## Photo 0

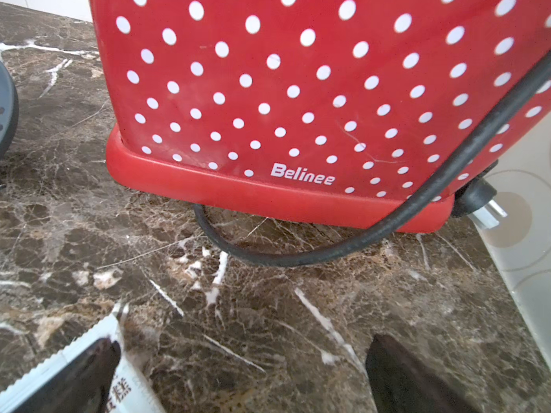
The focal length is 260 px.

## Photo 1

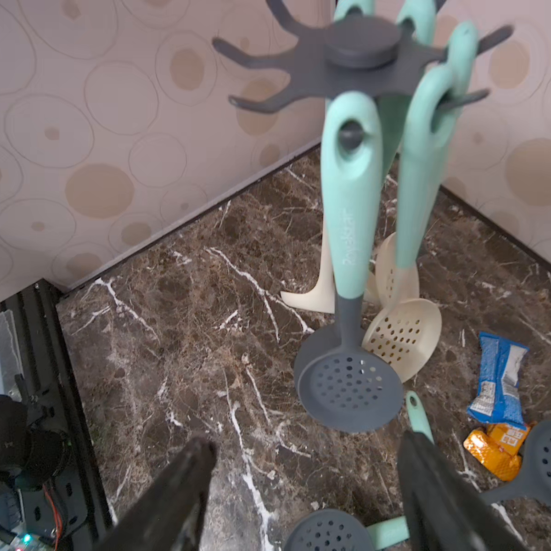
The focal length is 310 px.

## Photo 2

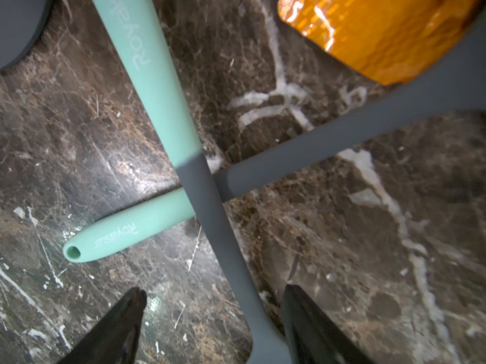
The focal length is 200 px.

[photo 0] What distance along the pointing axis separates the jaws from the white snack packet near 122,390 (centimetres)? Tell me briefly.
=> About 1.1 centimeters along the axis.
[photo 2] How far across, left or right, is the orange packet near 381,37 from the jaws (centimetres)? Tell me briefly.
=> Just about 5.9 centimeters to the right.
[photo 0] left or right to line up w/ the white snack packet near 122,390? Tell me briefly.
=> Left, as far as I can tell.
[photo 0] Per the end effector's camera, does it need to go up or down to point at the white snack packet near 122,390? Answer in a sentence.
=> Nudge it down.
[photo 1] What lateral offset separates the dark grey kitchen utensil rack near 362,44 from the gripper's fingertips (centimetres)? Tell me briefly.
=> Approximately 1.8 centimeters to the right.
